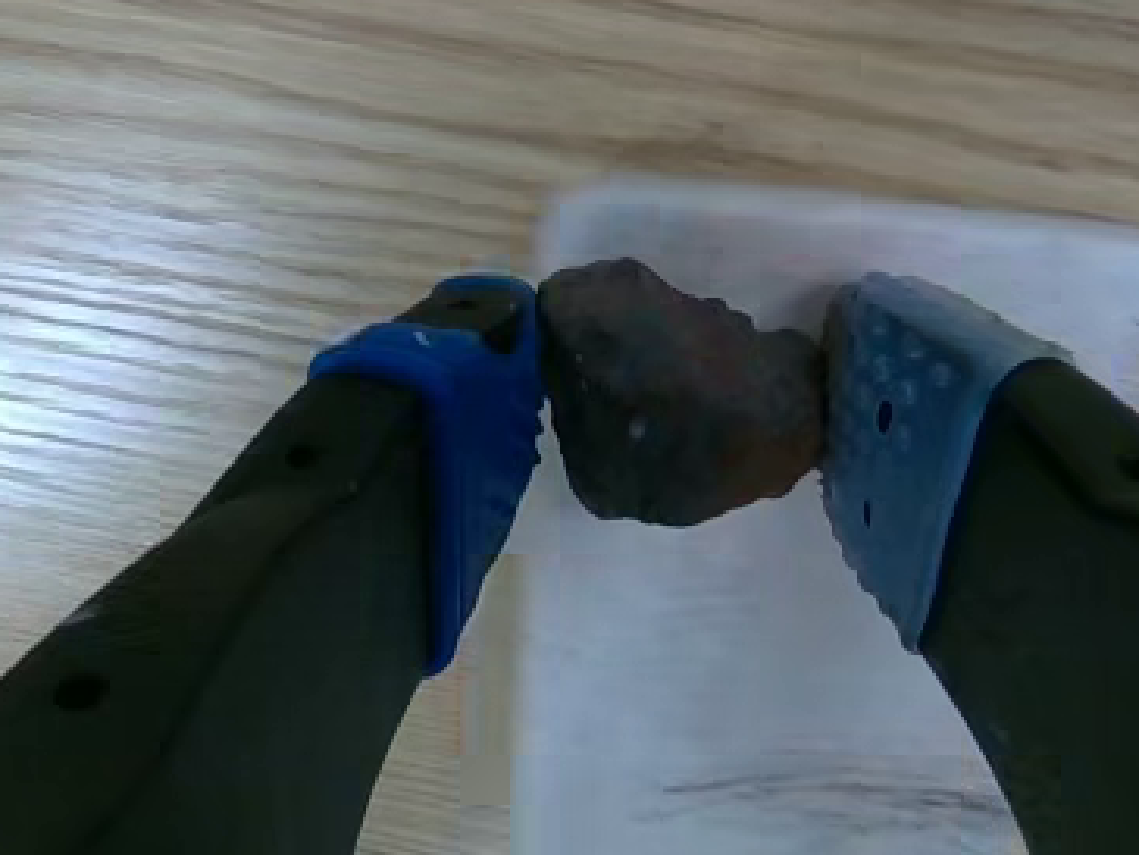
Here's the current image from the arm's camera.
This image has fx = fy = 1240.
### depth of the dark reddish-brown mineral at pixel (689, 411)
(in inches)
5.0

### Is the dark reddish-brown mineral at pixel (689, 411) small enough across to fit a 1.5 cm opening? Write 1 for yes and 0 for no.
0

